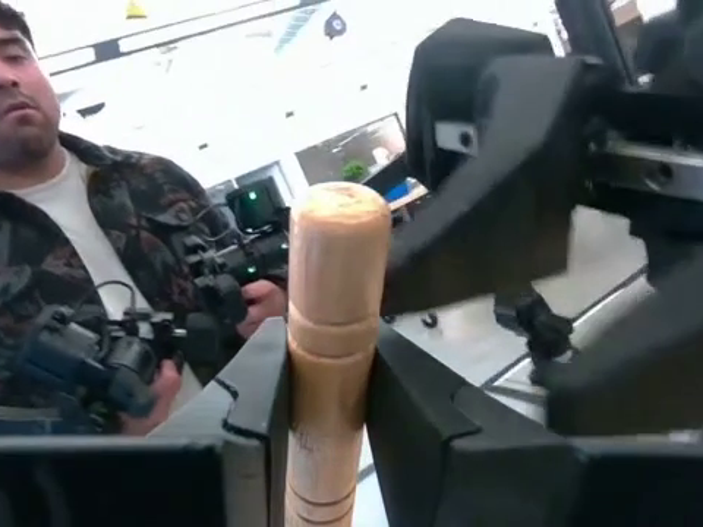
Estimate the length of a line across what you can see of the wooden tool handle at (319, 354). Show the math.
Real span ≈ 1.5 cm
Edge pixels: (290, 352), (373, 358)
Span in pixels = √((373 - 290)² + (358 - 352)²) = 83 px
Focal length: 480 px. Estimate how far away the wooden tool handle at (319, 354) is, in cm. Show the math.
Depth = focal length × real span / span in pixels = 480 × 1.5 / 83 = 8.7 cm
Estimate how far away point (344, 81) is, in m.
4.442
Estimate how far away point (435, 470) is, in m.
0.065
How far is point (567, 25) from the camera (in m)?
0.507
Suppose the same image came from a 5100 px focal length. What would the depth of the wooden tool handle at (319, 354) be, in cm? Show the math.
Depth = focal length × real span / span in pixels = 5100 × 1.5 / 83 = 92.2 cm
